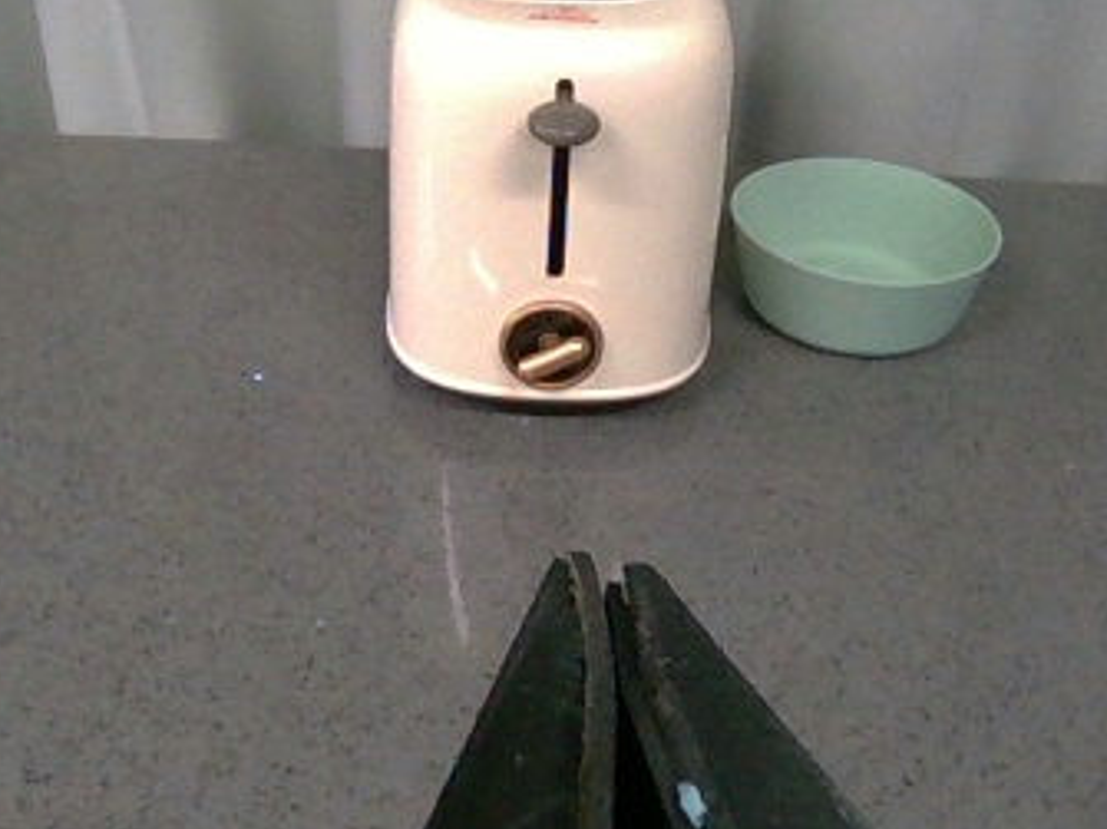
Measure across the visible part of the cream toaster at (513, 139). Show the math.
Real size ≈ 12.5 cm
Endpoints: (392, 134), (726, 150)
Size in pixels = √((726 − 392)² + (150 − 134)²) = 334 px
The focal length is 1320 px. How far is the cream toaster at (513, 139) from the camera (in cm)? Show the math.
Distance from the camera = focal length × real size ÷ size in pixels = 1320 × 12.5 ÷ 334 = 49.4 cm
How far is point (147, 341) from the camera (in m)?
0.59
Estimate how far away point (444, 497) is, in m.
0.50
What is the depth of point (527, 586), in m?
0.46
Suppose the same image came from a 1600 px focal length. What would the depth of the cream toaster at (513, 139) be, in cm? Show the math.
Distance from the camera = focal length × real size ÷ size in pixels = 1600 × 12.5 ÷ 334 = 59.9 cm
